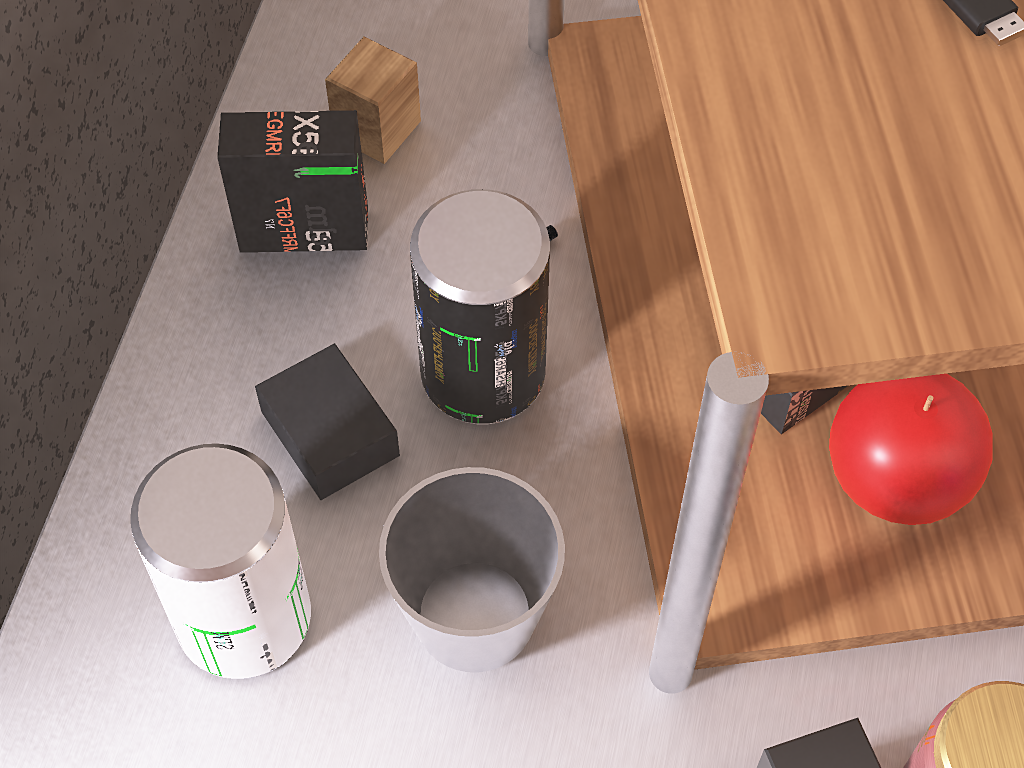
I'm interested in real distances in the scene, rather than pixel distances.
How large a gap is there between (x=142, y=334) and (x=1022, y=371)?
46.6 cm

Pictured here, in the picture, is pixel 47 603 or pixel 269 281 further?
pixel 269 281

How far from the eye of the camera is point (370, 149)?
969mm

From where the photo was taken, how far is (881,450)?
2.603ft

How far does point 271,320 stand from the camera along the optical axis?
92.0 cm

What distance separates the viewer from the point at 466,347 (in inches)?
32.25

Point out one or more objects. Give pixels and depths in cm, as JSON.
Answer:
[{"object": "box", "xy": [328, 421], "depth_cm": 85.6}]

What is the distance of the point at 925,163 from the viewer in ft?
2.06

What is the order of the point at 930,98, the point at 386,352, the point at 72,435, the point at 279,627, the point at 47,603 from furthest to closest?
the point at 72,435 → the point at 386,352 → the point at 47,603 → the point at 279,627 → the point at 930,98

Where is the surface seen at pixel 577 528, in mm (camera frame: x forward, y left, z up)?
(858, -33, -73)

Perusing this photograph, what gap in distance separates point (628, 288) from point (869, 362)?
0.34m

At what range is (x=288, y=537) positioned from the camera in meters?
0.75

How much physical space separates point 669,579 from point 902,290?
0.594ft

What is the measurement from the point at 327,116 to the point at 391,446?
0.17m

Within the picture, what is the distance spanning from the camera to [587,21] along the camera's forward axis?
1010mm

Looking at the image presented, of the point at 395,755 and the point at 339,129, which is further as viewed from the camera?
the point at 339,129

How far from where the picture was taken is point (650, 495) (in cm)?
85.1

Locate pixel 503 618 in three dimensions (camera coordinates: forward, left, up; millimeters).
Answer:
(828, 4, -114)
